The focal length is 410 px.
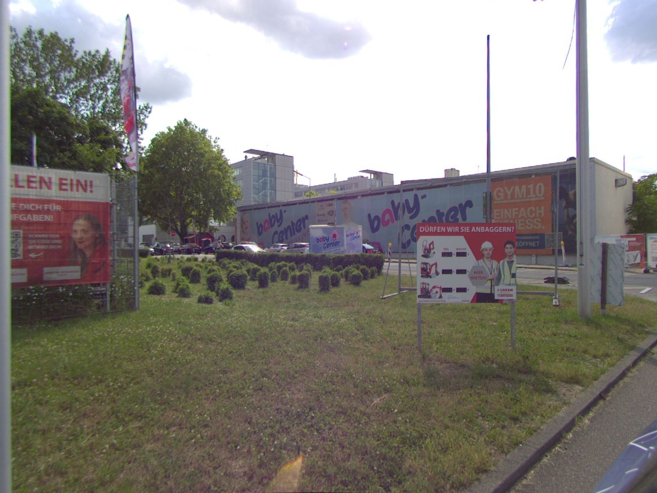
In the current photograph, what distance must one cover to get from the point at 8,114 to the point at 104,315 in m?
5.58

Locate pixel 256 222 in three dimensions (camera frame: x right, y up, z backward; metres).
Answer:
(-10.97, 3.60, -61.99)

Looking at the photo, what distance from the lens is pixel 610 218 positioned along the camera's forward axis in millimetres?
31556

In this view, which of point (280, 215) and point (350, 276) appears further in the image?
point (280, 215)

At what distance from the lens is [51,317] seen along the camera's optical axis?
6.10 m

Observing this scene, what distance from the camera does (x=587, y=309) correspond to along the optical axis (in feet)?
26.8

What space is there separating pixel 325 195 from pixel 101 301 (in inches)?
1748

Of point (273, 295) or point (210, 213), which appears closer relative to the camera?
point (273, 295)

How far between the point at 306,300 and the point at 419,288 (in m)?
5.31

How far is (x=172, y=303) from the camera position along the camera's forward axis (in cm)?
757

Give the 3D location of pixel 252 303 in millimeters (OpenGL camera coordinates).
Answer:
(-1649, -1184, -8792)

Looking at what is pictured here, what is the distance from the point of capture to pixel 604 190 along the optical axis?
3048cm

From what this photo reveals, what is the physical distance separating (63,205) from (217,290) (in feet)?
13.8

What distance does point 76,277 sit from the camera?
630 cm

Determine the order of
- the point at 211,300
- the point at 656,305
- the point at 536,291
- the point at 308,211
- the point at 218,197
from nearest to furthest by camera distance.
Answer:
the point at 211,300, the point at 656,305, the point at 536,291, the point at 308,211, the point at 218,197

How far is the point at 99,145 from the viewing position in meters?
28.8

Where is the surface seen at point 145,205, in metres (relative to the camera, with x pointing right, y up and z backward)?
(-29.68, 6.42, -65.28)

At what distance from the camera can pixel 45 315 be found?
605 centimetres

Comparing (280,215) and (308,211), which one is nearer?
(308,211)

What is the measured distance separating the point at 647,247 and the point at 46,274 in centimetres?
2651

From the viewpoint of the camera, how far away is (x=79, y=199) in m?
6.33

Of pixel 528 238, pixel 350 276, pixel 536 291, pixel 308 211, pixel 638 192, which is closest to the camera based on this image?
pixel 536 291

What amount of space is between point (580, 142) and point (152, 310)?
310 inches
